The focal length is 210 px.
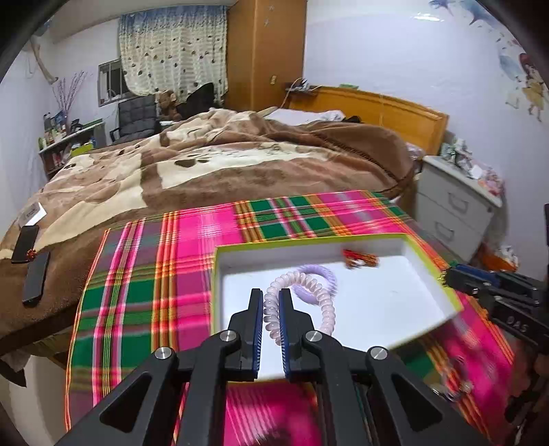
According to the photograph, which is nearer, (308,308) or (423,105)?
(308,308)

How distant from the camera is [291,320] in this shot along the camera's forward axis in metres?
0.091

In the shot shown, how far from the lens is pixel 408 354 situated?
16.6 centimetres

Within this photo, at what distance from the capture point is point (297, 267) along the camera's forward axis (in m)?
0.263

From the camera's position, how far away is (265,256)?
25.5 centimetres

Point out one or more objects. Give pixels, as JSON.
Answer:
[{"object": "pale pink coil bracelet", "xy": [323, 302]}, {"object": "purple coil bracelet", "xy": [321, 271]}]

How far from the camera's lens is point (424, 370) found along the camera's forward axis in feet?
0.485

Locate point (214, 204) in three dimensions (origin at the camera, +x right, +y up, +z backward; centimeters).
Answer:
(-14.2, 8.6, -50.0)

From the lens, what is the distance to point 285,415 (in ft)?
0.422

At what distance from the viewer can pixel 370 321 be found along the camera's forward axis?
0.202m

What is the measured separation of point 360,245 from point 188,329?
23.9 centimetres

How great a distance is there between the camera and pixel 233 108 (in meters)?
1.973

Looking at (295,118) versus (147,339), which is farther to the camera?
(295,118)

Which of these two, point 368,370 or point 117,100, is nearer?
point 368,370

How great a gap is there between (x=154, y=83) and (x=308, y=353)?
2.665m

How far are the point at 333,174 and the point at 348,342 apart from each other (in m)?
0.590

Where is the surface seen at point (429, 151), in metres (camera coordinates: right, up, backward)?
(0.906, 0.513, -0.887)

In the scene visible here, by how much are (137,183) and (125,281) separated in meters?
0.485
